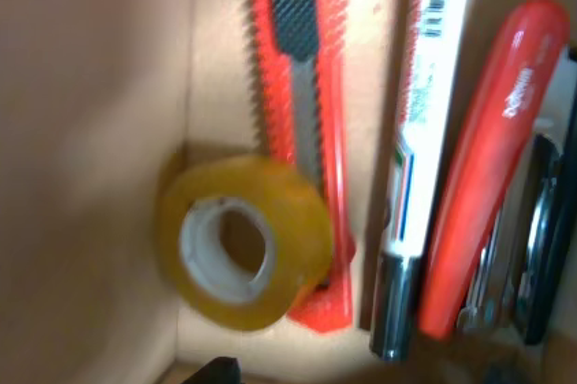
> How wide is the yellow tape from the gripper's point of view? Tell me briefly.
Around 5.7 centimetres across.
